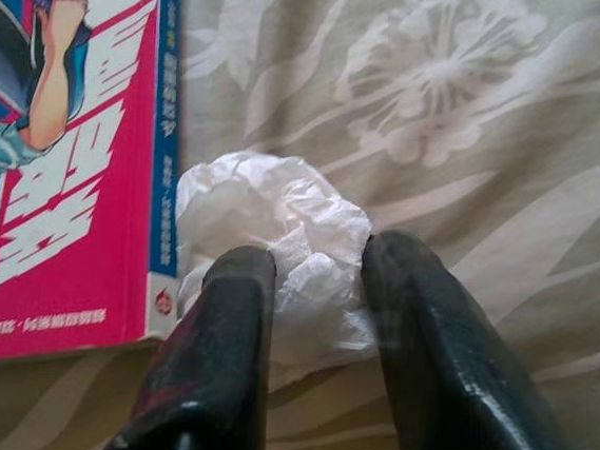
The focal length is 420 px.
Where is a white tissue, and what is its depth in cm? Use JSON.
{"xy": [268, 200], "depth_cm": 11.7}
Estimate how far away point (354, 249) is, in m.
0.109
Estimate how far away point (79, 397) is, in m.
0.115
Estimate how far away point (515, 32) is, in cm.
11.2
